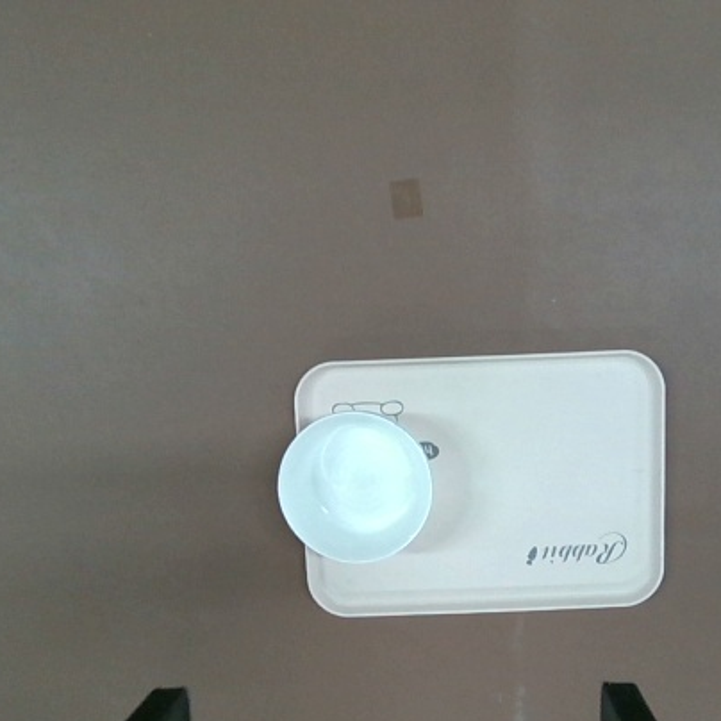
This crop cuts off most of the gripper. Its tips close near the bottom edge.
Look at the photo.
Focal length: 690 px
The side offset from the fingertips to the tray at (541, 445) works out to 9.3 centimetres right.
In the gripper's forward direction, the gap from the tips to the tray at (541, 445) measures 42.3 centimetres.
